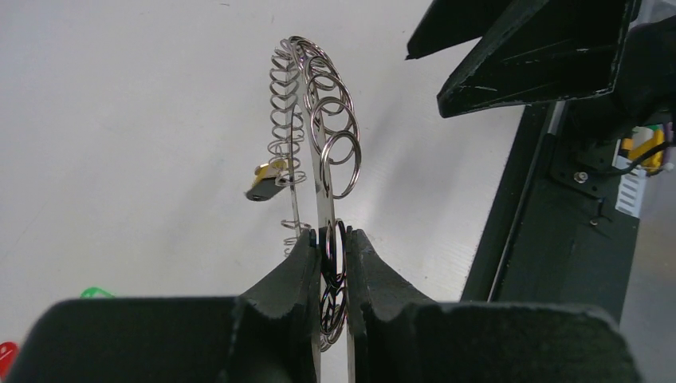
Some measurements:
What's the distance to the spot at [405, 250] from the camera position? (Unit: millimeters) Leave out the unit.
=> 375
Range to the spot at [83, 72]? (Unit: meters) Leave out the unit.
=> 0.414
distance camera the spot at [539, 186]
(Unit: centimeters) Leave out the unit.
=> 40.3
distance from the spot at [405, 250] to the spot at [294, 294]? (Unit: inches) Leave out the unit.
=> 12.1
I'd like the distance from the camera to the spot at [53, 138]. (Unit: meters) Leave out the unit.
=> 0.387
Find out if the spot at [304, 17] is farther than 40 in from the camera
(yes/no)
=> No.
